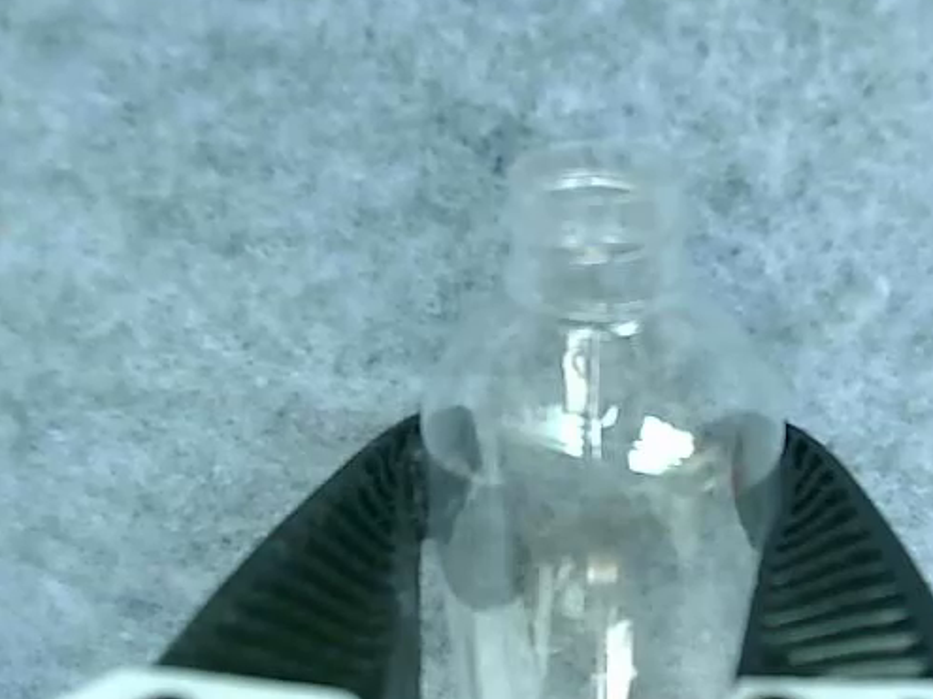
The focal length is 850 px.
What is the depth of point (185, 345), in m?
0.123
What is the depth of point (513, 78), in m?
0.102
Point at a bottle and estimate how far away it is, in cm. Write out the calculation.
Location: (600, 347)
Edge pixels: (423, 435), (783, 435)
Apparent size = 783 − 423 = 360 px
True size ≈ 4.9 cm
Depth = focal length × true size ÷ apparent size = 850 × 4.9 ÷ 360 = 11.6 cm
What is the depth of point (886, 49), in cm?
9.8
